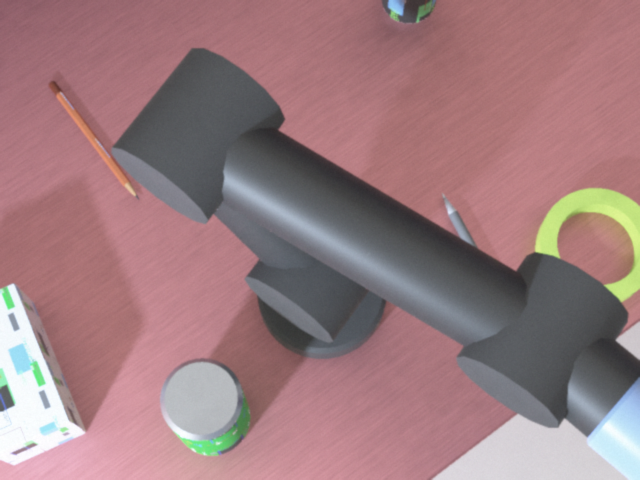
**The can @ (205, 406) vs the pencil @ (92, 137): is the first one farther from the camera?**
No

**Depth reading at the point at (576, 322)? (Unit: inches)**
34.6 inches

**Check which of the point at (7, 390) and the point at (414, 279) is farther from the camera.**
The point at (7, 390)

**Is the point at (477, 44) out past 90 inches from the camera?**
No

**Of the point at (263, 453) and the point at (579, 440), which has the smaller depth?**
The point at (263, 453)

